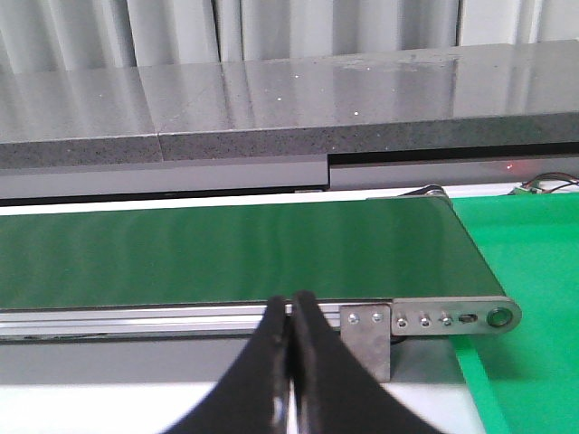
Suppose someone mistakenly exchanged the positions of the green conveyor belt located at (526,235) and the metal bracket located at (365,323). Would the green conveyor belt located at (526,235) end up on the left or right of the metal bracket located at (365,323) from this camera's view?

Left

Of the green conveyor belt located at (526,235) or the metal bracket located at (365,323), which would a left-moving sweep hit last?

The metal bracket

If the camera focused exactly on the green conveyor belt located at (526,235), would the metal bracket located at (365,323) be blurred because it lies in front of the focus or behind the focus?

In front of the focus

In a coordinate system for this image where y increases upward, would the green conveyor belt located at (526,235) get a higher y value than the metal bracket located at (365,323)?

Yes

